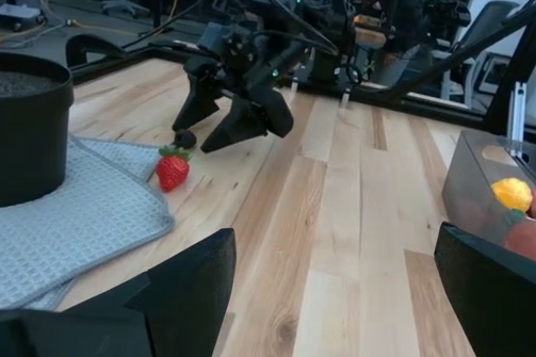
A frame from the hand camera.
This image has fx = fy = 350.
[request] To get the lemon onto the black pot at column 13, row 129, is the required image direction down or up?
[reply] up
[request] In the photo, does the red strawberry at column 172, row 166 lie right or left of the lemon?
[reply] left
[request] Imagine the robot picked up the black pot at column 13, row 129 and placed it at the lemon. Would it have moved the object closer to the camera or farther from the camera?
[reply] farther
